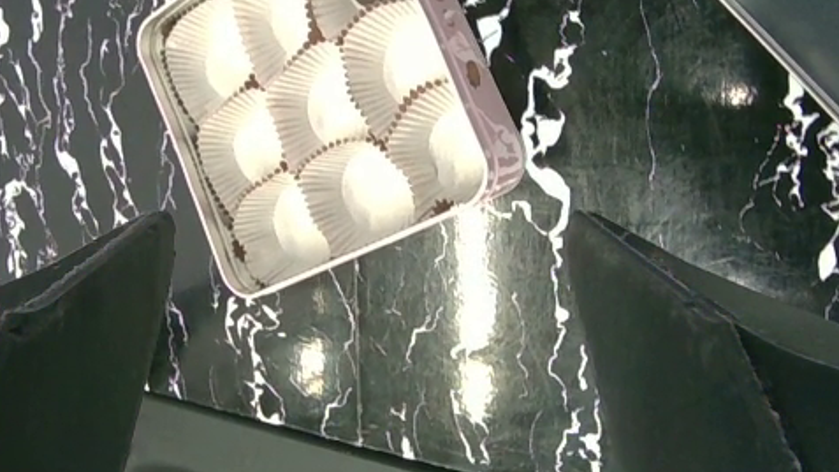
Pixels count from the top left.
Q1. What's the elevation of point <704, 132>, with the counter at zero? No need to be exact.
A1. 0 centimetres

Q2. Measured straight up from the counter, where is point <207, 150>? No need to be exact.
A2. 4 centimetres

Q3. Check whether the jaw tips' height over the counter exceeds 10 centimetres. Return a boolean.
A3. true

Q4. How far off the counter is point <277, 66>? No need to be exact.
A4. 3 centimetres

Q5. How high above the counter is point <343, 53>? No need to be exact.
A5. 4 centimetres

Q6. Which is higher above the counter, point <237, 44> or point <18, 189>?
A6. point <237, 44>

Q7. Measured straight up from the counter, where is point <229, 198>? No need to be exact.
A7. 4 centimetres

